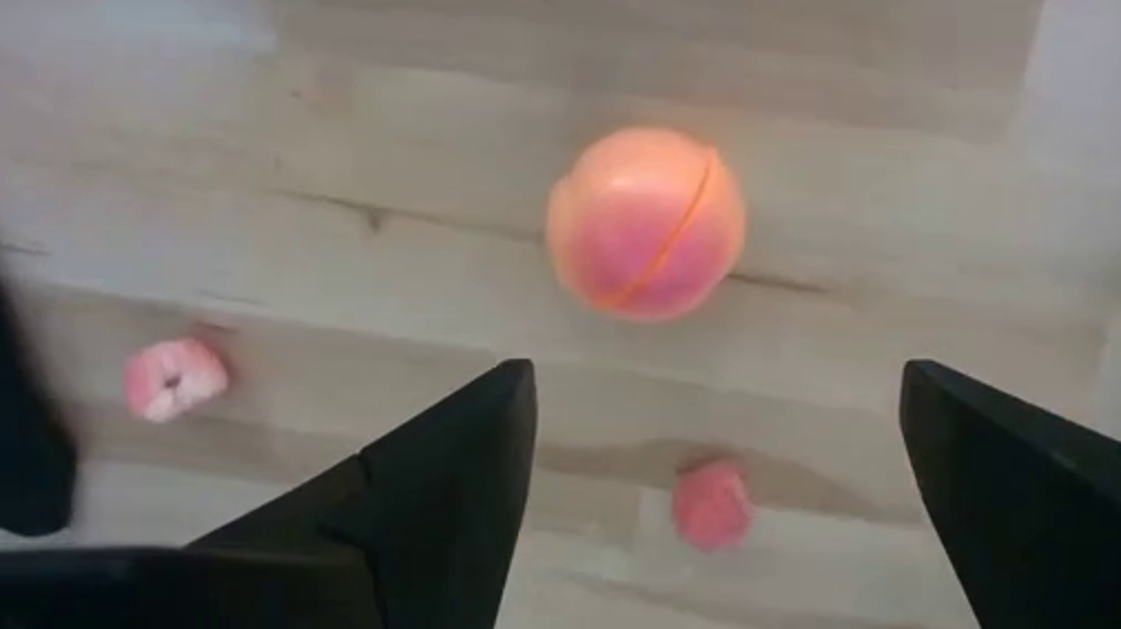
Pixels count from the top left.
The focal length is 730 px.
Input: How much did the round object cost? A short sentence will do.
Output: The photo doesn't show what it cost, so I can't tell.
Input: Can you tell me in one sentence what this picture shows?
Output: A dark two-fingered gripper is above a pale wood-grain surface with a round orange and pink object and two small pinkish-red pieces on it.
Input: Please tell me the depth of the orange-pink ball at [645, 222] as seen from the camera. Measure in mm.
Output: Seen from the camera, the orange-pink ball at [645, 222] lies at a depth of 175 mm.
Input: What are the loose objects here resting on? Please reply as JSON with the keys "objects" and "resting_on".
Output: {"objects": ["round orange and pink object", "small pink and white piece", "small pinkish-red piece"], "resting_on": "pale wood-grain surface"}
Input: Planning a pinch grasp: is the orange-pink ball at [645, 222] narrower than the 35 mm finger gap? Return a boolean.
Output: False
